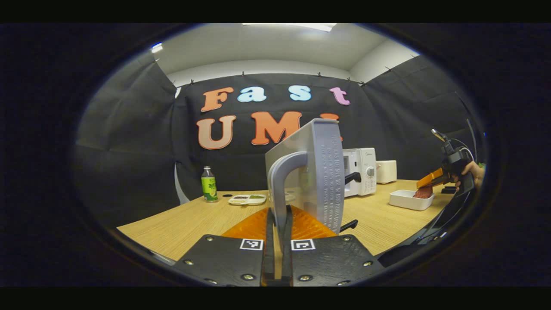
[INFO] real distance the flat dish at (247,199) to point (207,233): 33.6cm
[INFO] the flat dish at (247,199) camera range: 60.7cm
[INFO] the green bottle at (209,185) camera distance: 54.7cm
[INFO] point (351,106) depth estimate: 91.1cm
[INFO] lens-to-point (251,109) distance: 97.3cm
